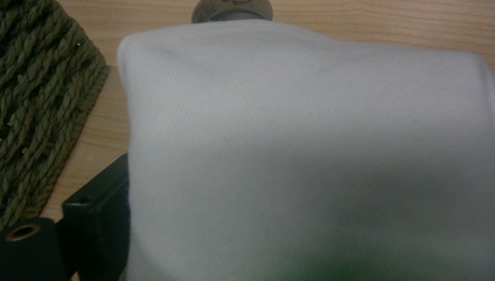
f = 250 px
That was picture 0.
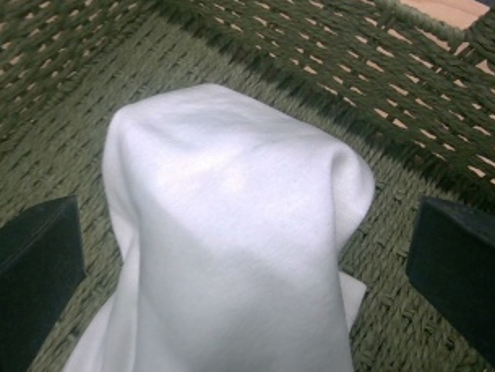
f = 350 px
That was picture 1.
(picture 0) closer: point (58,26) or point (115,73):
Point (58,26).
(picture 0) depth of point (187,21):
15.6 cm.
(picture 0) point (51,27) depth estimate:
10.6 cm.
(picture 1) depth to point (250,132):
12.3 cm.
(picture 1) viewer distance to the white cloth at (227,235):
10.3 cm.
